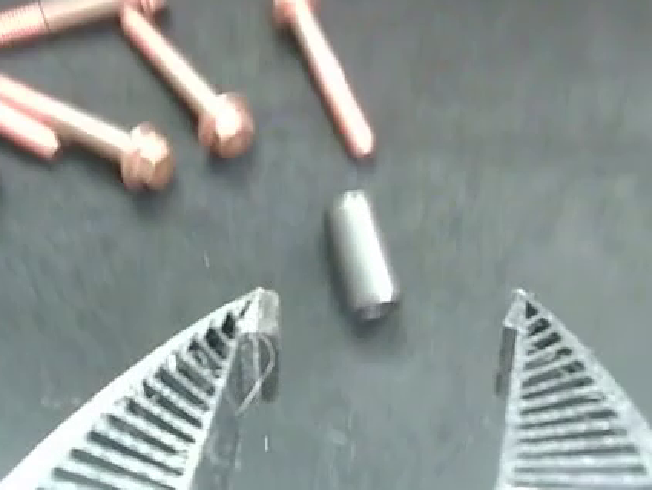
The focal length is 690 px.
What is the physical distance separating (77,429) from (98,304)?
144 millimetres

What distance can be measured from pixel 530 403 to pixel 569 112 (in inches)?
7.23

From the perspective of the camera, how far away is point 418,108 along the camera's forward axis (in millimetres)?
260

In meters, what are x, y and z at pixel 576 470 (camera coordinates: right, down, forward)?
(0.031, 0.028, 0.090)

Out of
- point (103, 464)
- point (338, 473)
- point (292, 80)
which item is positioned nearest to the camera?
point (103, 464)

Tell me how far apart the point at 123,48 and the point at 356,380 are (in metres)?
0.158

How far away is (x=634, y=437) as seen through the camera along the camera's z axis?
0.094 metres

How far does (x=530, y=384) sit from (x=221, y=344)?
0.158 ft

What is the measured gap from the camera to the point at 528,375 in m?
0.106

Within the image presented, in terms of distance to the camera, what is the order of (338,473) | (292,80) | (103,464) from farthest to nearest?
(292,80)
(338,473)
(103,464)

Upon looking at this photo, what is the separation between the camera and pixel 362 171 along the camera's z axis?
249 millimetres

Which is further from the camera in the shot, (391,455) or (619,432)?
(391,455)

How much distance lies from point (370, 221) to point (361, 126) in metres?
0.040

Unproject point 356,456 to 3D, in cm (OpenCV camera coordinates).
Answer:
(0.9, 6.2, 21.2)

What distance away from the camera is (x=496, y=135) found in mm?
255

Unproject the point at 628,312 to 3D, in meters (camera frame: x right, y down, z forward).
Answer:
(0.096, 0.021, 0.229)

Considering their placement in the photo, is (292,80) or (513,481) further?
(292,80)

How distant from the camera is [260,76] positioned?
0.869 ft

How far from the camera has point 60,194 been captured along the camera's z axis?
9.65 inches

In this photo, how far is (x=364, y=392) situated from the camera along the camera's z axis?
21.9 centimetres

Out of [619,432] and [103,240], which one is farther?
[103,240]

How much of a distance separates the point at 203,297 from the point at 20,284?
0.062m

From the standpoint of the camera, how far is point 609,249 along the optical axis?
0.781 feet
